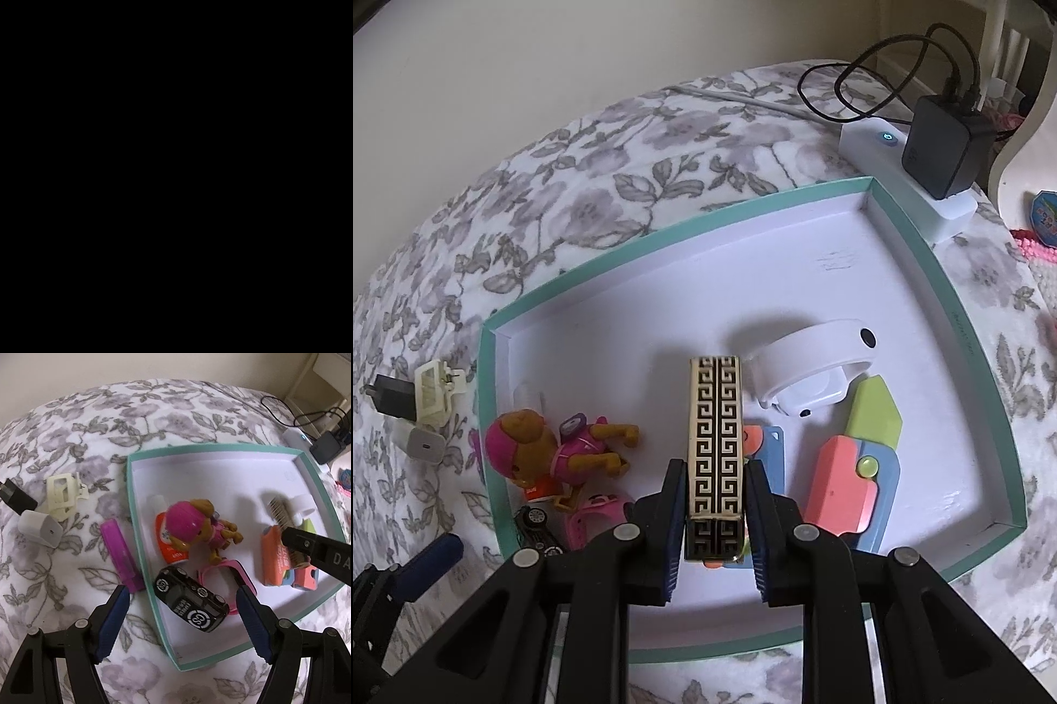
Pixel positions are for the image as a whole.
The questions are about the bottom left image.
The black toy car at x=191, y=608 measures 3.4 cm across.
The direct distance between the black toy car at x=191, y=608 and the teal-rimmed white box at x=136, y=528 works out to 8.6 cm.
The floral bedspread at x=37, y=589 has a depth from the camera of 15.5 cm.
